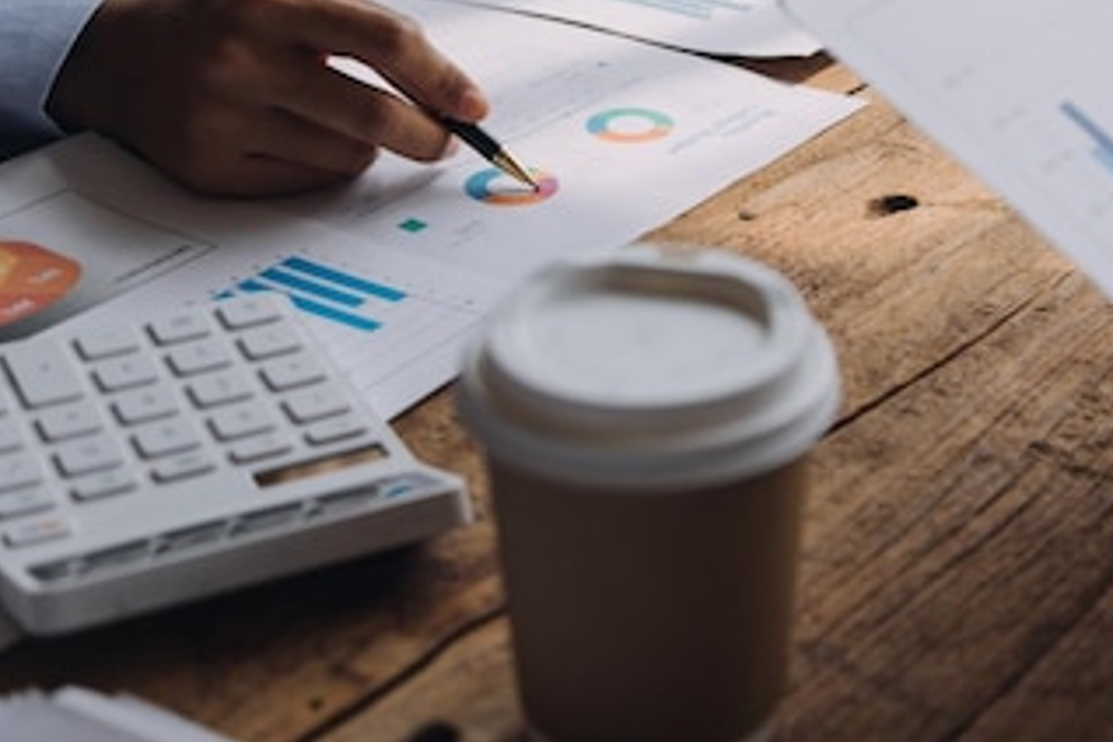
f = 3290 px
approx. length of the plastic cup lid: 80 mm
3D dist the paper coffee cup located at (649, 505) to the calculator located at (166, 460): 174 mm
the paper coffee cup located at (649, 505) distance to camera: 700 mm
the calculator located at (166, 460) camera distance: 816 mm
